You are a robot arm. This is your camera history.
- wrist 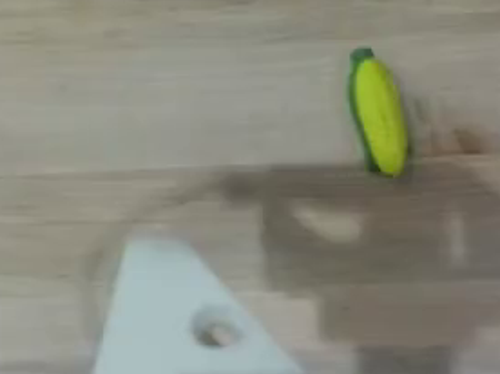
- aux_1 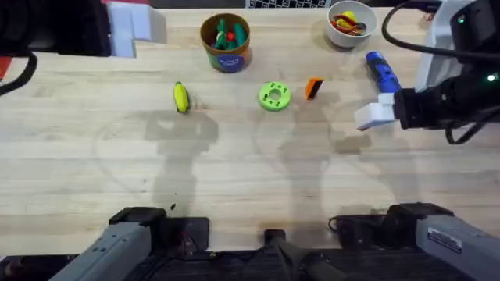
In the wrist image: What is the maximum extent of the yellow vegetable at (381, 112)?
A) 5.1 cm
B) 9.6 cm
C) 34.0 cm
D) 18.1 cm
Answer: B)
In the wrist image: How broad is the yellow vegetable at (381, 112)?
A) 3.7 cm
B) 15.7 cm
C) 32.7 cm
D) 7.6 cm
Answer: A)
